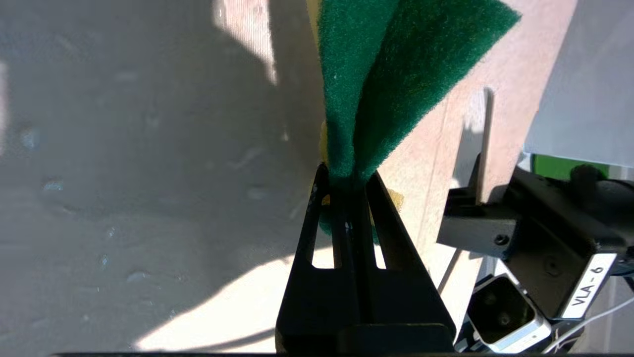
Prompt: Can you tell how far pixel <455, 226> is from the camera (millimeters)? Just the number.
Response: 185

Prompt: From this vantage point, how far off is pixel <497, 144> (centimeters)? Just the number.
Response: 17.0

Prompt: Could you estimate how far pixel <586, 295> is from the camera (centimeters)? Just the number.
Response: 15.8

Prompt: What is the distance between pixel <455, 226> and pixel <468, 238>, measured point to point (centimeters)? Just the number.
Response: 1.2

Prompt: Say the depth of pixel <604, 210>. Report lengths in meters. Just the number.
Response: 0.174

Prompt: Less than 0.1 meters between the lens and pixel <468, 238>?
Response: no

